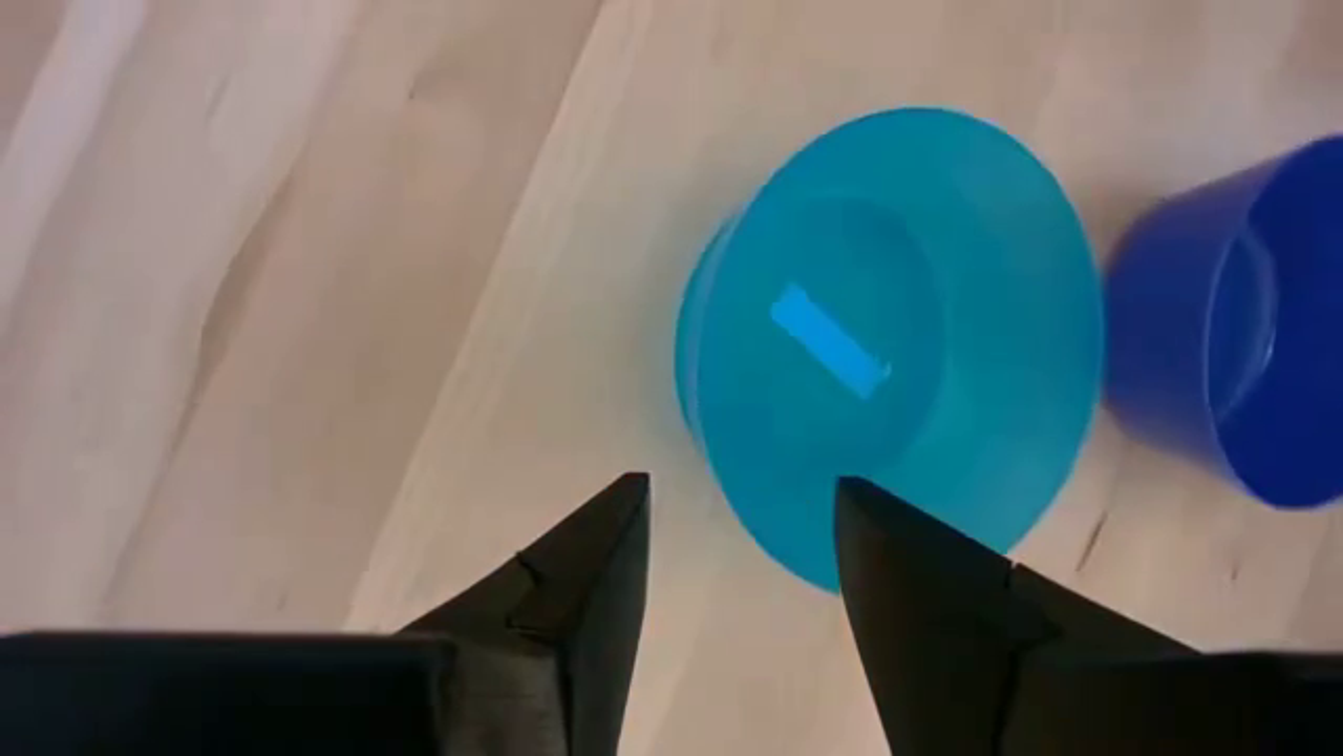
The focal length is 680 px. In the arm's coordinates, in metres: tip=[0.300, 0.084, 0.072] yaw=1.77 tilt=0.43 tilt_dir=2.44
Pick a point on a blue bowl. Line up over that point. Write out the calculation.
Blue bowl: pixel (888, 328)
Spot straight below the gripper: (615, 432)
Offset right in the image ≈ 0.087 m
Offset up in the image ≈ 0.028 m
Image right, in the arm's axes = (cos(yaw), sin(yaw)) = (cos(1.77), sin(1.77)) = (-0.198, 0.980)
Image up, in the arm's axes = (-sin(yaw), cos(yaw)) = (-0.980, -0.198)
Move = offset right × image right + offset up × image up = 0.087 × (-0.198, 0.980) + 0.028 × (-0.980, -0.198) = (-0.045, 0.080) m
New position = tip + move = (0.300, 0.084) + (-0.045, 0.080) = (0.255, 0.164) m
Distance to move = √((-0.045)² + 0.080²) = 0.092 m
Lined up before moving (within 0.02 m)? 0.092 ≥ 0.02, so no
